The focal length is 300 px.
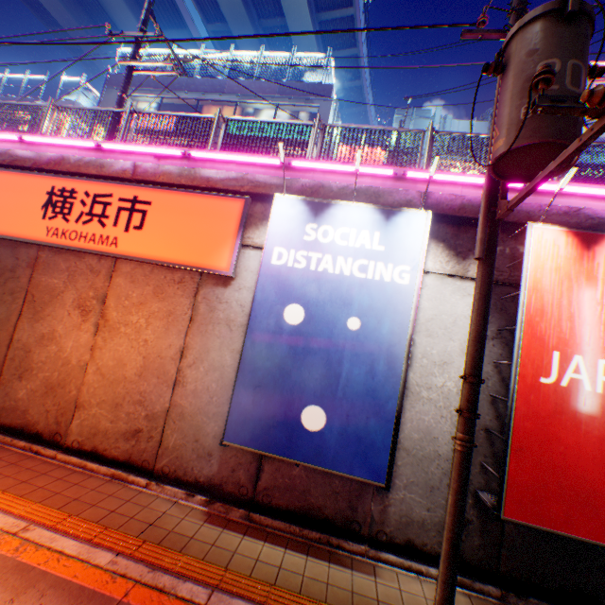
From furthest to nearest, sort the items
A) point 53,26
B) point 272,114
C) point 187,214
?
point 53,26 → point 272,114 → point 187,214

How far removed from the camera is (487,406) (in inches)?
198

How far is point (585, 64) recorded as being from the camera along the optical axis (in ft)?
10.2

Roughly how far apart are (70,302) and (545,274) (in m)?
8.96

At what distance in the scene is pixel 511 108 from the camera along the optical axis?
10.7ft

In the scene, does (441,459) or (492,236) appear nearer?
(492,236)

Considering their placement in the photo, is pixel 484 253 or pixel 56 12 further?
pixel 56 12

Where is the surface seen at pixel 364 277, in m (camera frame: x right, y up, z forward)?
(1.03, 0.41, 5.01)

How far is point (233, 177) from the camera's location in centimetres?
619

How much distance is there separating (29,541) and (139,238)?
507 centimetres

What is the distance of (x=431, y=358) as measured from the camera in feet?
17.4

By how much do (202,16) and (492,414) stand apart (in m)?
38.8

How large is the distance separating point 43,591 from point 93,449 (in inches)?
117

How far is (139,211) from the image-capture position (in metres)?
6.47

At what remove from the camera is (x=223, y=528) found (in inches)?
192

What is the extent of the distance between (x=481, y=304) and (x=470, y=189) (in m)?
3.18

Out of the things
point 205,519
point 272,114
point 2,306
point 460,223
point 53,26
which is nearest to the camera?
point 205,519

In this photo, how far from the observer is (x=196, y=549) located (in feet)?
14.2

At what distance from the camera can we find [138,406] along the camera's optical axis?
598 cm

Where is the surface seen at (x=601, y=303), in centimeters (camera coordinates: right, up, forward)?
(438, -2, 443)

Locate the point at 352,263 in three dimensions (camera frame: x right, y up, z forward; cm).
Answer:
(83, 66, 507)

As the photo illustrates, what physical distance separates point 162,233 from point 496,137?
19.3ft

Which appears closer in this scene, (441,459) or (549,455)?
(549,455)
